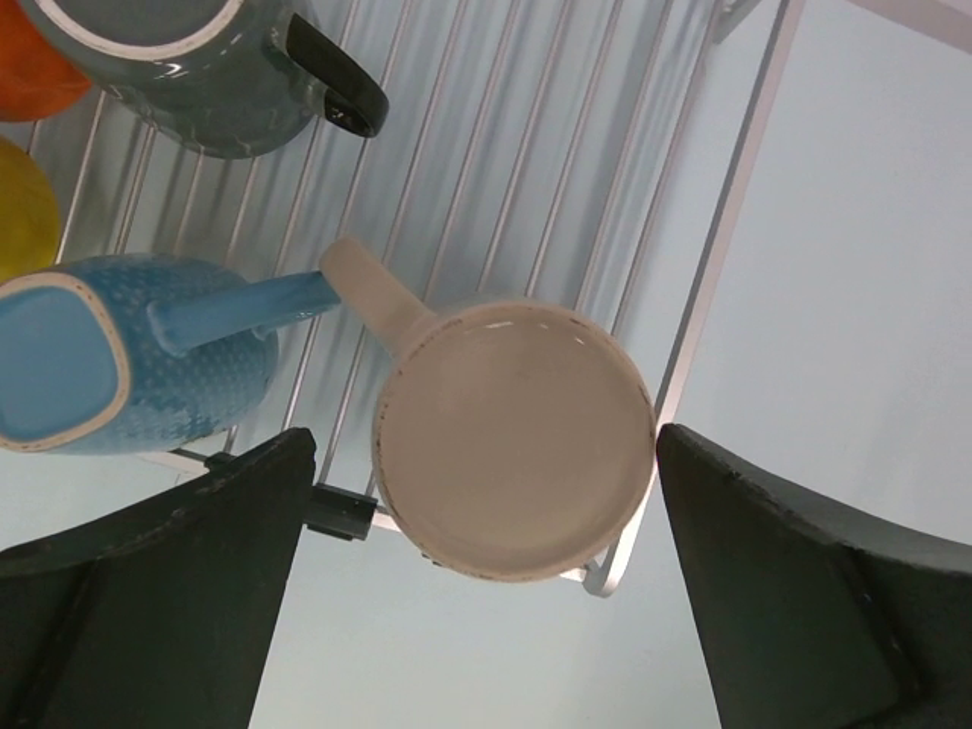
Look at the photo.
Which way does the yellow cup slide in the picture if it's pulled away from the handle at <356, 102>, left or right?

left

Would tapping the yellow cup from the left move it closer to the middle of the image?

yes

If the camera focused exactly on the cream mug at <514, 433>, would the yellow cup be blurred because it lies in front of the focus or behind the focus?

behind the focus

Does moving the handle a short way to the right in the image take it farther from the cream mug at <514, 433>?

no

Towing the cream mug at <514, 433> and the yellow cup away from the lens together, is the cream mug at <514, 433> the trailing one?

yes

